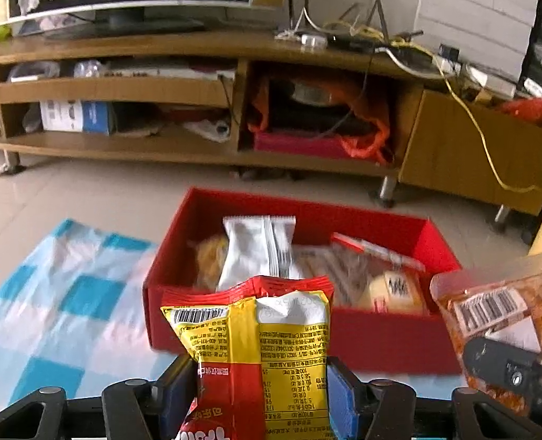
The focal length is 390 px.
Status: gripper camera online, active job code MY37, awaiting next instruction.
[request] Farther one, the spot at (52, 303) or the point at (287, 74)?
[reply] the point at (287, 74)
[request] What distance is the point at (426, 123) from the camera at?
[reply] 82.2 cm
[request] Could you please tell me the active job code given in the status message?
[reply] The active job code is MY37.
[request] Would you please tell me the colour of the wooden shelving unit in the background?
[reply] The shelving unit is brown.
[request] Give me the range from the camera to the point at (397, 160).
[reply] 93.6 cm
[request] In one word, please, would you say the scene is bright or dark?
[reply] Bright
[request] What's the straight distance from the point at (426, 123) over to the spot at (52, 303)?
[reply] 80.1 cm
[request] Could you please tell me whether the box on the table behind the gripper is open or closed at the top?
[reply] The box is open at the top, with several items visible inside.
